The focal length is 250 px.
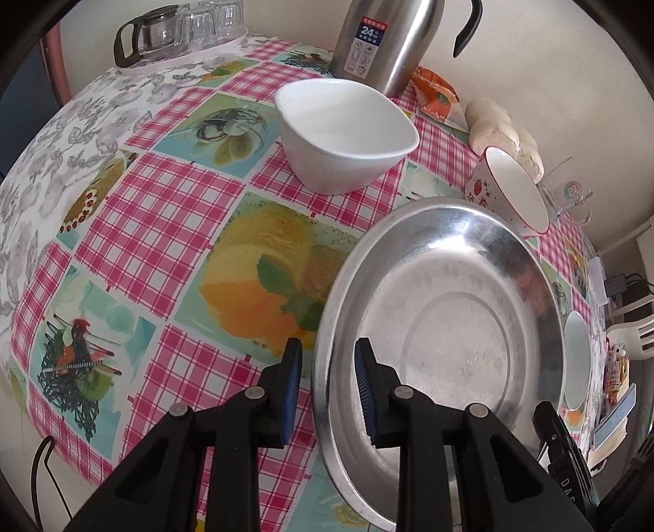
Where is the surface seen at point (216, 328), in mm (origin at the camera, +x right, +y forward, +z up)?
(-72, 150, -31)

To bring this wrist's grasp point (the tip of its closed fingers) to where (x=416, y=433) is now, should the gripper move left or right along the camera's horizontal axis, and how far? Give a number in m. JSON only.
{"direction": "right", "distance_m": 0.025}

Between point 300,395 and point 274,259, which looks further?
point 274,259

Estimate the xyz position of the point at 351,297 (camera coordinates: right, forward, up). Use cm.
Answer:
(1.3, 12.4, -0.8)

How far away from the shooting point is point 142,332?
13.5 centimetres

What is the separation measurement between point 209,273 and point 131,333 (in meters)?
0.073

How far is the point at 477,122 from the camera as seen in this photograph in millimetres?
262

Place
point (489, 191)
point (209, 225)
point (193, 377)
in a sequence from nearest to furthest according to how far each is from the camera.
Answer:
point (193, 377)
point (209, 225)
point (489, 191)

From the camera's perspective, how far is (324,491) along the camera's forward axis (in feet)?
0.413

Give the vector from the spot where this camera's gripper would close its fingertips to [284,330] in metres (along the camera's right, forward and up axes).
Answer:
(-0.027, 0.031, 0.002)

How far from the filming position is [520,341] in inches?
6.69

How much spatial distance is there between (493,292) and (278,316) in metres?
0.173

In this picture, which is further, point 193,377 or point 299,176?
point 299,176

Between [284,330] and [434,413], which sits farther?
[284,330]

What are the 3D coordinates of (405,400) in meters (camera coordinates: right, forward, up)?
(0.026, 0.072, -0.038)

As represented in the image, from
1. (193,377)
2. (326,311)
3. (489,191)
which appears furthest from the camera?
(489,191)

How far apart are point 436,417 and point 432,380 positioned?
0.310 feet

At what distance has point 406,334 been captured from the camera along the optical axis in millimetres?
150

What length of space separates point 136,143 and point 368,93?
0.242 m

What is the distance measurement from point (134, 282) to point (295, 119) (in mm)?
190

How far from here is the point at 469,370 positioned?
15.4 cm

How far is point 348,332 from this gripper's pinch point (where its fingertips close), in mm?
15

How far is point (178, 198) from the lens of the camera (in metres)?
0.171

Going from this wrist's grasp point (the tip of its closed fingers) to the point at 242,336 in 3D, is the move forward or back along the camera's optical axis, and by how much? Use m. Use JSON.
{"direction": "forward", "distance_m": 0.023}

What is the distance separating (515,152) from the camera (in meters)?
0.256

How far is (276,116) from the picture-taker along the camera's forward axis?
224 mm

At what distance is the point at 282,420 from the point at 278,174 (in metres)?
0.191
